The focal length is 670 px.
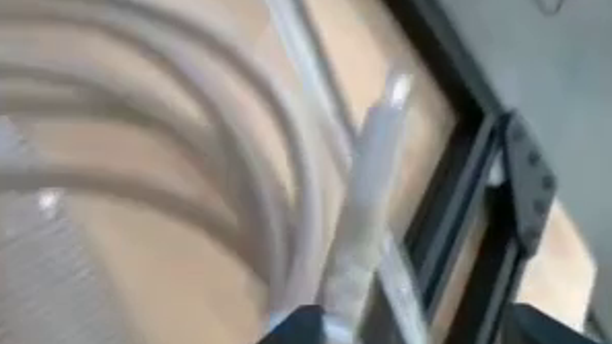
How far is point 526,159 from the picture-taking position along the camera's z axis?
1.246 ft

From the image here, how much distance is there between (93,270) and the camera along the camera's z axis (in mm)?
213

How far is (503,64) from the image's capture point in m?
2.21

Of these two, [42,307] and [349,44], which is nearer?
[42,307]

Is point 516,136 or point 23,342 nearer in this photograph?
point 23,342

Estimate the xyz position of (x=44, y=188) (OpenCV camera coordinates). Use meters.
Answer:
(-0.077, 0.005, 0.208)

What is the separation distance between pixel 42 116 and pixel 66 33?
0.096 feet

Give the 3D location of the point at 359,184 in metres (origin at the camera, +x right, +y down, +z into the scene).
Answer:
(0.012, 0.003, 0.145)

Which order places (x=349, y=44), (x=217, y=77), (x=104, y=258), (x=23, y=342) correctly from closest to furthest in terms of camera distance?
(x=23, y=342) < (x=104, y=258) < (x=217, y=77) < (x=349, y=44)

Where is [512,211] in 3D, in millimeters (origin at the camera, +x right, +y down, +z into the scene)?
(114, 22, 364)

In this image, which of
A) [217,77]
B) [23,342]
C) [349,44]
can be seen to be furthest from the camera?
[349,44]

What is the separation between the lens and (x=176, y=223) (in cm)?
23.5

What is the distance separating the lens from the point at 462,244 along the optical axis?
32.5cm

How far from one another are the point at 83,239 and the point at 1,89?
49mm

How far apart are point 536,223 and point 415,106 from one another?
0.10 metres

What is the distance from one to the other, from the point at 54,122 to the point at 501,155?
0.24 metres

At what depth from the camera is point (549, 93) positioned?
241.1 cm

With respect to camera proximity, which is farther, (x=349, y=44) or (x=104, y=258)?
(x=349, y=44)

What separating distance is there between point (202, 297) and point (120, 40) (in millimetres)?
92

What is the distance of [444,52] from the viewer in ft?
1.15

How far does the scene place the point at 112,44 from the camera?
0.23 meters

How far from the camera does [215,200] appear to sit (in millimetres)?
248

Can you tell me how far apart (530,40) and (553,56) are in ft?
0.57
